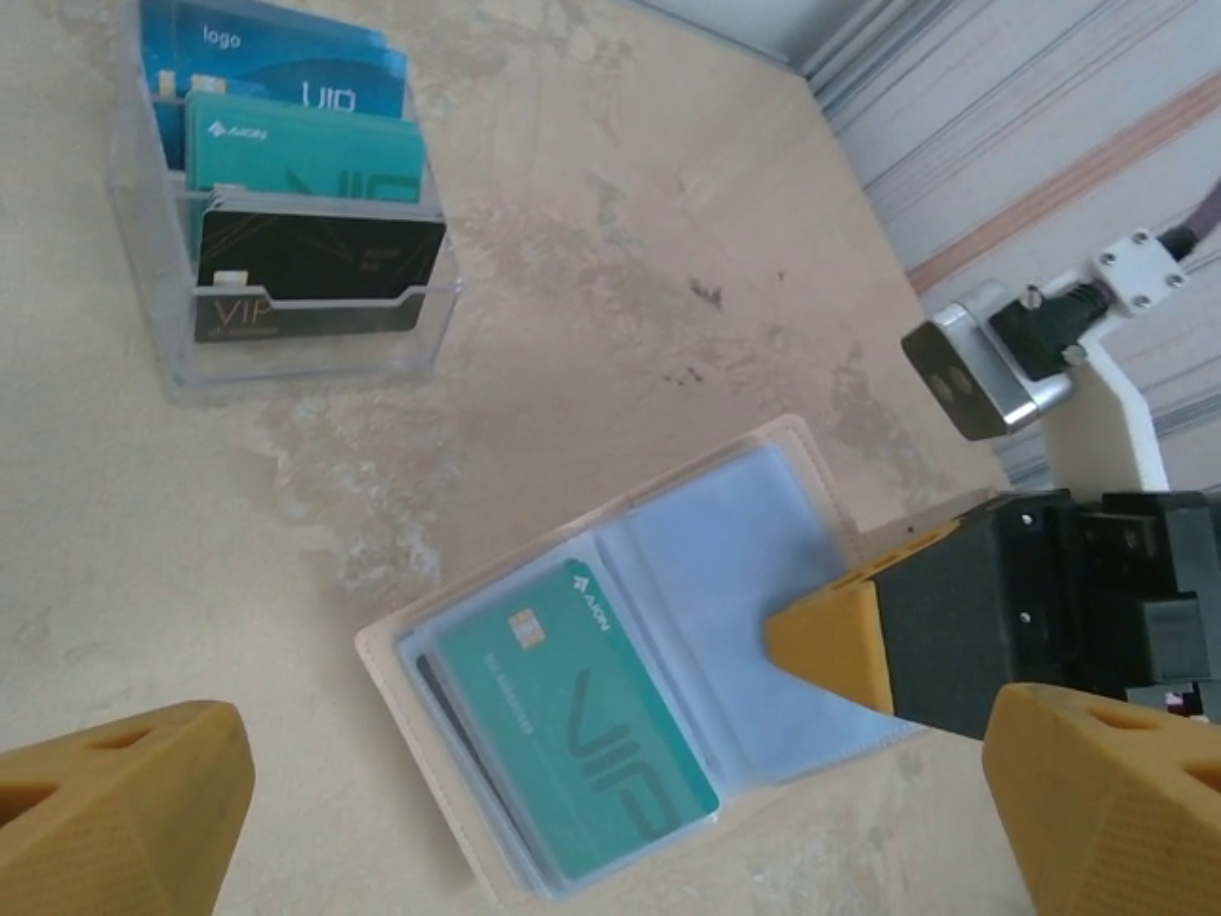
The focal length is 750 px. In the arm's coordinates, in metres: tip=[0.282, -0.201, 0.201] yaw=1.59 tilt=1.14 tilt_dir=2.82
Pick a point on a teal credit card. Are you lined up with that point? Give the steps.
Teal credit card: pixel (573, 722)
Where the gripper would land if it went straight down: (240, 833)
Gap right in the picture ≈ 0.071 m
Gap up in the picture ≈ 0.030 m
Picture right, in the arm's axes = (cos(yaw), sin(yaw)) = (cos(1.59), sin(1.59)) = (-0.019, 1.000)
Picture up, in the arm's axes = (-sin(yaw), cos(yaw)) = (-1.000, -0.019)
Move = gap right · picture right + gap up · picture up = 0.071 · (-0.019, 1.000) + 0.030 · (-1.000, -0.019) = (-0.031, 0.070) m
Goal = tip + move = (0.282, -0.201) + (-0.031, 0.070) = (0.251, -0.131) m
Length of the move = √((-0.031)² + 0.070²) = 0.077 m
Lined up (within 0.02 m)? 0.077 ≥ 0.02, so no
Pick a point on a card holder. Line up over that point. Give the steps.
Card holder: pixel (786, 577)
Where the gripper would land if it went straight down: (240, 833)
Gap right in the picture ≈ 0.107 m
Gap up in the picture ≈ 0.067 m
Picture right, in the arm's axes = (cos(yaw), sin(yaw)) = (cos(1.59), sin(1.59)) = (-0.019, 1.000)
Picture up, in the arm's axes = (-sin(yaw), cos(yaw)) = (-1.000, -0.019)
Move = gap right · picture right + gap up · picture up = 0.107 · (-0.019, 1.000) + 0.067 · (-1.000, -0.019) = (-0.069, 0.106) m
Goal = tip + move = (0.282, -0.201) + (-0.069, 0.106) = (0.213, -0.095) m
Length of the move = √((-0.069)² + 0.106²) = 0.126 m
Already lined up (within 0.02 m)? 0.126 ≥ 0.02, so no
